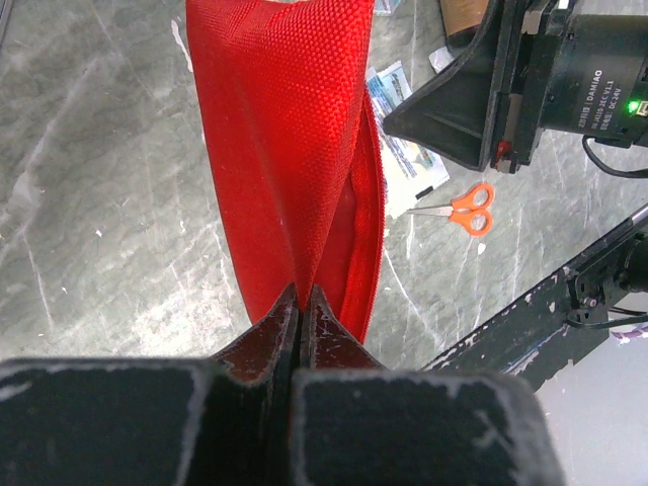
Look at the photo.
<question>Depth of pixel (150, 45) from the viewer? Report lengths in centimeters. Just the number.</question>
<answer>22.6</answer>
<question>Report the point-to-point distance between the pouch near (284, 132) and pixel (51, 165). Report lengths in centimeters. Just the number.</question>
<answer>17.6</answer>
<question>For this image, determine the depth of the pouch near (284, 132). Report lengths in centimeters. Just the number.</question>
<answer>11.1</answer>
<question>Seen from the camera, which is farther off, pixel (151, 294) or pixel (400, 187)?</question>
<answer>pixel (400, 187)</answer>
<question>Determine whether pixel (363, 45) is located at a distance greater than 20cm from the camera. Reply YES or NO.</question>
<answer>NO</answer>
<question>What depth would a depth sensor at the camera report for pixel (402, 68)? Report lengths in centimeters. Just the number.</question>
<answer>29.5</answer>
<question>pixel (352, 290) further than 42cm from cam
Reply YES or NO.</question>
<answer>NO</answer>
